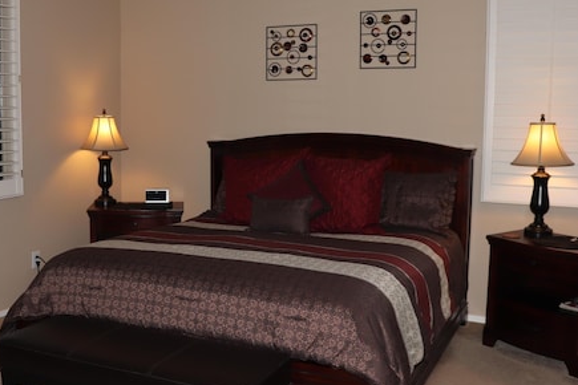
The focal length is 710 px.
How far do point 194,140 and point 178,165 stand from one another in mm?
242

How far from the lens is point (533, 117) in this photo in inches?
177

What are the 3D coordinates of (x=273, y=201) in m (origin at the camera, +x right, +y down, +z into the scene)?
(-0.10, 0.05, 4.24)

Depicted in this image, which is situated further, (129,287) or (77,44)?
(77,44)

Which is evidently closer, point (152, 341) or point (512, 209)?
point (152, 341)

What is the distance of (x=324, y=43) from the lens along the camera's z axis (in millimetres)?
4931

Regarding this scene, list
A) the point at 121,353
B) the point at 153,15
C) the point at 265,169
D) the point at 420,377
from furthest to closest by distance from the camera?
the point at 153,15 > the point at 265,169 > the point at 420,377 > the point at 121,353

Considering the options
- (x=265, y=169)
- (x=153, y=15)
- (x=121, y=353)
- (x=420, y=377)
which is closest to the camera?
(x=121, y=353)

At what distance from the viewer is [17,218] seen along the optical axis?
15.4ft

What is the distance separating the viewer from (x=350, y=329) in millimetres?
2810

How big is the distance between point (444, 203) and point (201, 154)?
75.0 inches

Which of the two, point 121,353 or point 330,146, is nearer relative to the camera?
point 121,353

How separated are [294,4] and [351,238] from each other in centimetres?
186

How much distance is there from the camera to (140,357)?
2725mm

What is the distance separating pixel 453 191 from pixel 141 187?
8.07 ft

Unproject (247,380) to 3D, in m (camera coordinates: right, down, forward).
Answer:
(-0.15, 0.68, 2.57)

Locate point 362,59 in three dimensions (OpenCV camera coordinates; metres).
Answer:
(0.49, -0.90, 4.85)

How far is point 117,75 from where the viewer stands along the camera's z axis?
553 centimetres

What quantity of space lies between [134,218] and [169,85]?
114 cm

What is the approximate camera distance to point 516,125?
4.56 m

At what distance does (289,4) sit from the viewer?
4997 mm

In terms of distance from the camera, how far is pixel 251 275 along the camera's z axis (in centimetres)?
309

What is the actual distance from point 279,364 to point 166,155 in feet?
9.95
